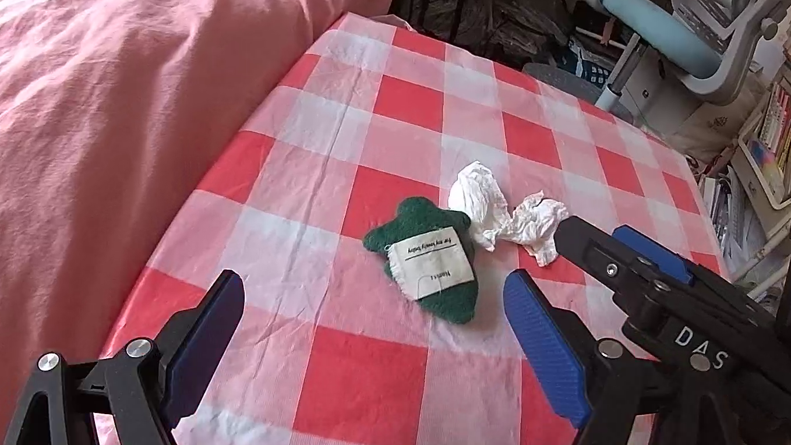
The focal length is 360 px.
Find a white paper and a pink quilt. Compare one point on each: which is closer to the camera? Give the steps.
White paper: at (430, 262), depth ≈ 17.0 cm
Pink quilt: at (71, 109), depth ≈ 14.9 cm
Comparison: 14.9 < 17.0
Answer: pink quilt
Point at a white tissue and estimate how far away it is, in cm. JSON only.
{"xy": [476, 194], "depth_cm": 21.8}
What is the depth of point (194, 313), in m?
0.084
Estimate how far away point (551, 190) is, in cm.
25.7
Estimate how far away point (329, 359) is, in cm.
14.9
